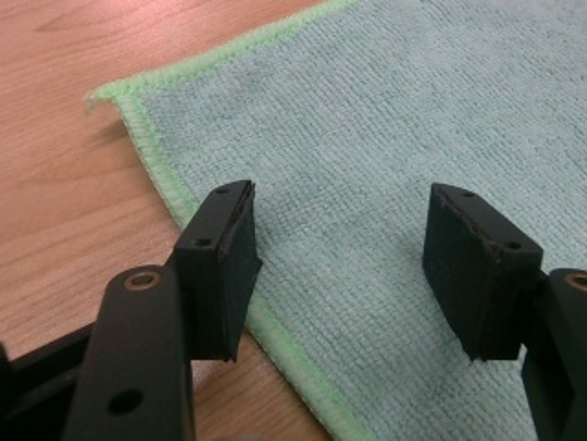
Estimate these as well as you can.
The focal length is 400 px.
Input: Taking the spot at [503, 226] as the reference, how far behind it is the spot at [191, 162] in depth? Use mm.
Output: 31
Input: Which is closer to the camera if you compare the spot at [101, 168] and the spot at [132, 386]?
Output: spot at [132, 386]
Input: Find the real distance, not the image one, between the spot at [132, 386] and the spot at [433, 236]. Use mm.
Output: 69
